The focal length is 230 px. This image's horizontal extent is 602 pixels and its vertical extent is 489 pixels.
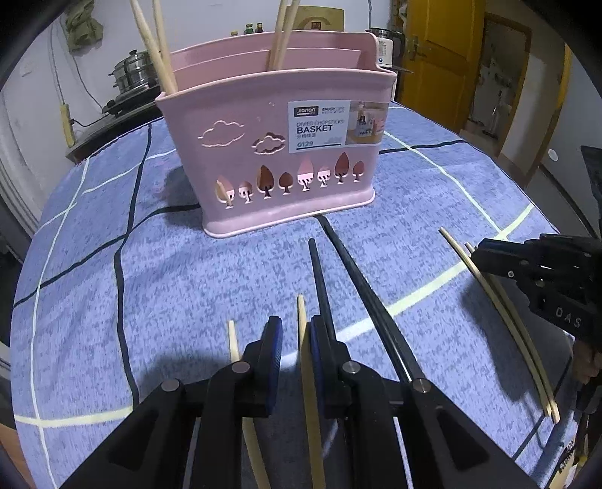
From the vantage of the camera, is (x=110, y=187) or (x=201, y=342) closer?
(x=201, y=342)

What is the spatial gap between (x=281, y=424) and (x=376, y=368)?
0.058 m

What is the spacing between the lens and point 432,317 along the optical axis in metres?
0.125

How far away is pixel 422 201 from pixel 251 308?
171 millimetres

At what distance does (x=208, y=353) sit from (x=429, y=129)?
417mm

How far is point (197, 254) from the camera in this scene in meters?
0.154

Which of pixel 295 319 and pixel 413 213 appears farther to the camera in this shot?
pixel 413 213

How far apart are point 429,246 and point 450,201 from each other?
0.075m

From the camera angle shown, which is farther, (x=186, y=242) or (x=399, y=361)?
(x=186, y=242)

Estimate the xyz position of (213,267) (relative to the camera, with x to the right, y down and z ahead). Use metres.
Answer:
(-0.057, 0.003, 0.148)

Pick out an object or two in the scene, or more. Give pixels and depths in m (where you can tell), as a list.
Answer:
- pink chopstick basket (278, 150): 0.128 m
- steel pot (129, 75)
- wooden chopstick (303, 339): 0.122 m

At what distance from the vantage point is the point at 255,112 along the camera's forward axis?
0.339 feet

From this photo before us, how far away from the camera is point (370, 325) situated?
0.411 feet

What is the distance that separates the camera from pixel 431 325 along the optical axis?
0.123m

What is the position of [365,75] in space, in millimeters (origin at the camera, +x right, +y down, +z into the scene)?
(38, -107, 95)

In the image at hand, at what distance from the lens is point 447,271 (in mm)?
143

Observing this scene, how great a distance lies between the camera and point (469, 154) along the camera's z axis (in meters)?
0.247

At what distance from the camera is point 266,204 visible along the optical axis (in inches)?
6.32
